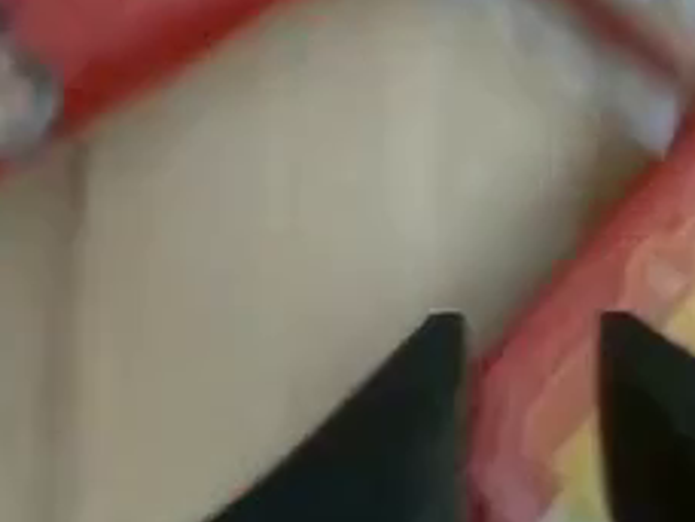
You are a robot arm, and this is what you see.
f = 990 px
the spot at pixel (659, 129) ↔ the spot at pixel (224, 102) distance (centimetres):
7
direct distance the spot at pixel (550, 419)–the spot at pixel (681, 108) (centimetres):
6
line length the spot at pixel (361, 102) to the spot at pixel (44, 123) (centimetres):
5
